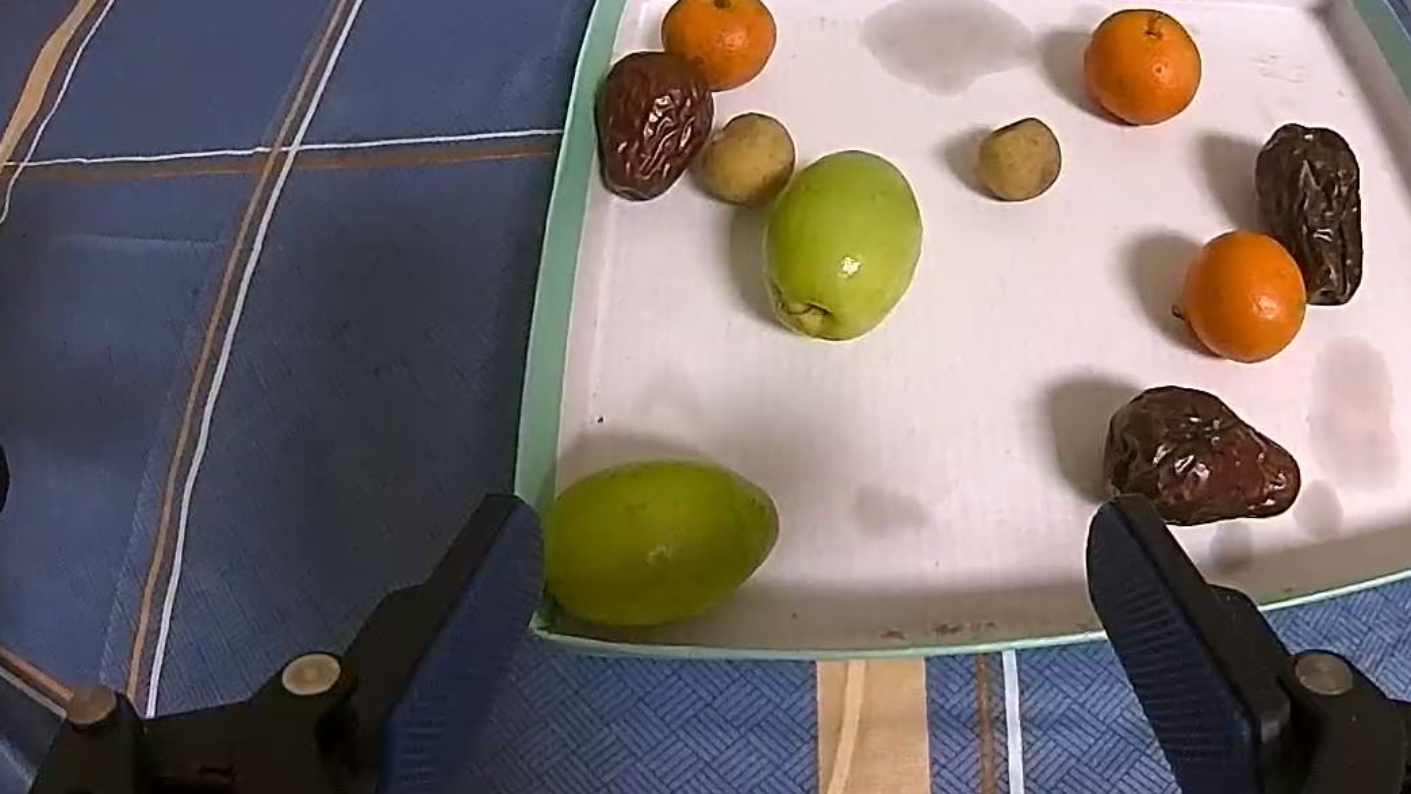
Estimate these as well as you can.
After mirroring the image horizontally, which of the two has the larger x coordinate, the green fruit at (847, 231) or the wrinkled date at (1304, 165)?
The green fruit

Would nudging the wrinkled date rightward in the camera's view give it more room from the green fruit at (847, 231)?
Yes

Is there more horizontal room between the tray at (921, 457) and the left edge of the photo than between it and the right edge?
Yes

